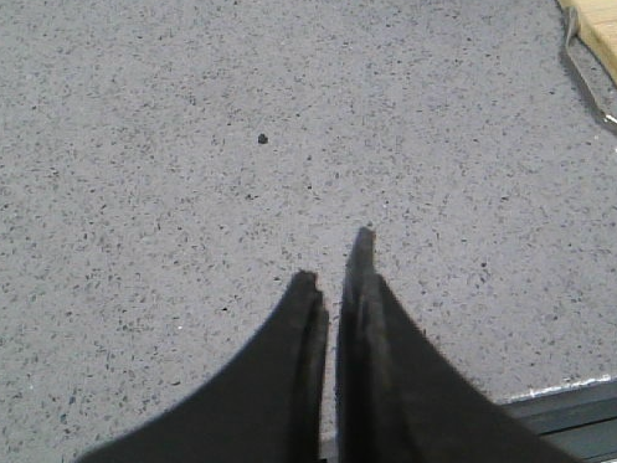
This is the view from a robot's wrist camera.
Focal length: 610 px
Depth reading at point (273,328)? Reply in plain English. From the viewpoint of this photo, point (273,328) is 3.9 inches away.
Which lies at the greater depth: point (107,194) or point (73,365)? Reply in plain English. Between point (107,194) and point (73,365), the greater distance from the camera belongs to point (107,194).
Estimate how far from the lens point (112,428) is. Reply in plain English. The range from the camera to point (112,428) is 11.1 inches.
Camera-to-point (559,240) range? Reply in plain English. In this image, the depth of point (559,240) is roughly 12.0 inches.
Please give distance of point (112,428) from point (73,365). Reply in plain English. The vector from point (112,428) to point (73,365) has a length of 1.4 inches.
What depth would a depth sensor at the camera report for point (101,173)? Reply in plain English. Seen from the camera, point (101,173) lies at a depth of 13.9 inches.
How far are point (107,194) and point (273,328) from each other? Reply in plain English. Measured in 3D, the distance from point (107,194) to point (273,328) is 10.6 inches.
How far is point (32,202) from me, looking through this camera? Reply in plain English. Point (32,202) lies at roughly 13.6 inches from the camera.
